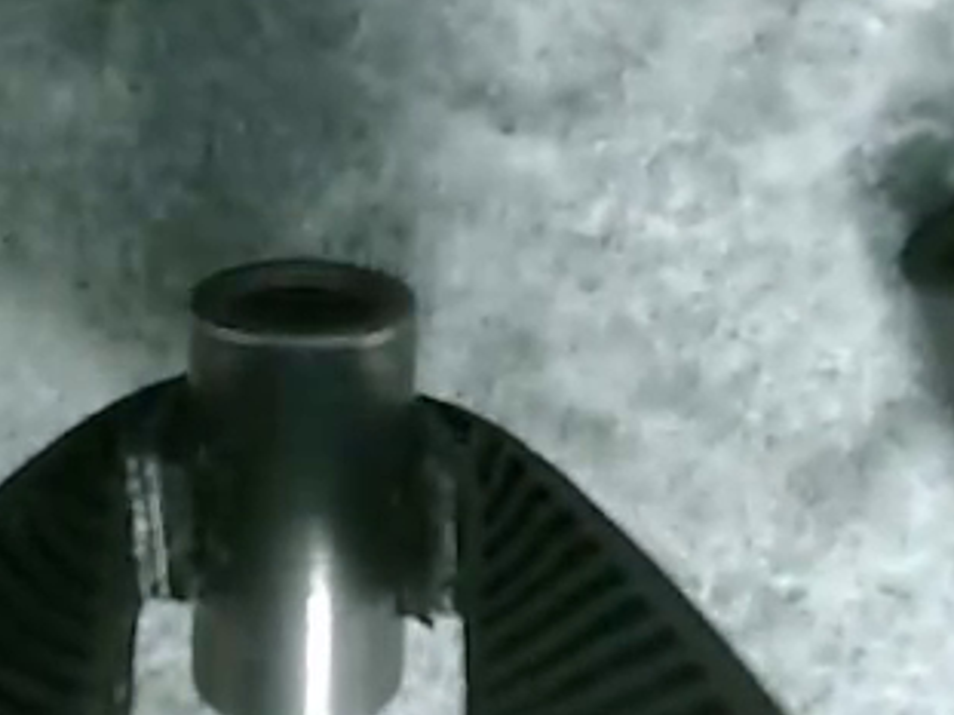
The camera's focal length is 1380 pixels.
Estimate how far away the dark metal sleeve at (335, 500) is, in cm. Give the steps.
True span: about 1.8 cm
Endpoints: (197, 500), (418, 500)
Span in pixels = 418 - 197 = 221 px
Distance = focal length * true span / span in pixels = 1380 * 1.8 / 221 = 11.2 cm
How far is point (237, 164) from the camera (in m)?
0.123
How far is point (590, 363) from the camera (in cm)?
12.9
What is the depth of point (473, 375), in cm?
12.9
